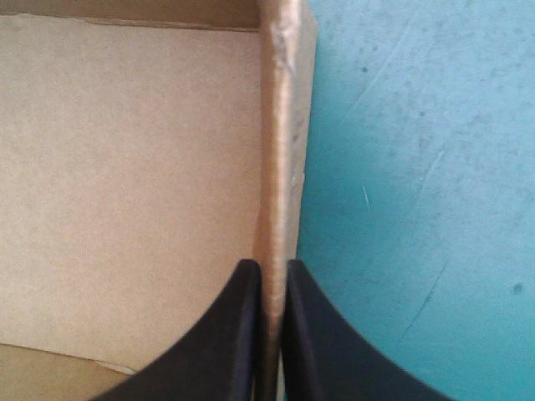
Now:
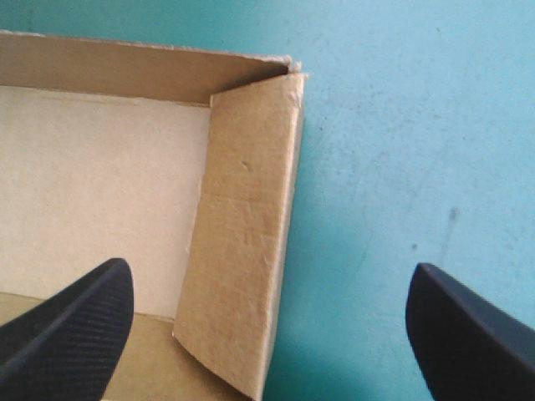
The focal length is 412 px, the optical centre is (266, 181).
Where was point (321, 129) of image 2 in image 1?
[364, 70]
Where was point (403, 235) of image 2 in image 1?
[501, 264]
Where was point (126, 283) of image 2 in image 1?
on the gripper
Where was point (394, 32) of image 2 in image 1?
out of view
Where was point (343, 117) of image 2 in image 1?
[409, 46]
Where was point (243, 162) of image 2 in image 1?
moved
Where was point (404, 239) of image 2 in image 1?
[502, 271]
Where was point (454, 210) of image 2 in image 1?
out of view
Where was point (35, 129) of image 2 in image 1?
out of view
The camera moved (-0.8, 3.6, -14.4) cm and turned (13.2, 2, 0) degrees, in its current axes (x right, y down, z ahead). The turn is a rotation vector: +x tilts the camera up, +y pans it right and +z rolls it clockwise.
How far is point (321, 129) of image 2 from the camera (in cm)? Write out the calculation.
In image 1: (364, 70)
Lens distortion: small
With the camera's turn undone = (364, 70) rotated by (-13.2, -2, 0) degrees = (346, 168)
Parallax in y = 168 − 129 = 39 px
Pixels from centre = 168 − 181 = -13 px
Depth = (focal length × move down − pixels from centre × move ahead) / parallax = (412 × 3.6 − (-13) × (-14.4)) / 39 = (1483.2 − 187.2) / 39 = 1296 / 39 = 33.2 cm
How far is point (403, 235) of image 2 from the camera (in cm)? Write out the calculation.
In image 1: (501, 264)
Lens distortion: small
With the camera's turn undone = (501, 264) rotated by (-13.2, -2, 0) degrees = (499, 367)
Parallax in y = 367 − 235 = 132 px
Pixels from centre = 367 − 181 = 186 px
Depth = (focal length × move down − pixels from centre × move ahead) / parallax = (412 × 3.6 − 186 × (-14.4)) / 132 = (1483.2 − (-2678.4)) / 132 = 4161.6 / 132 = 31.5 cm
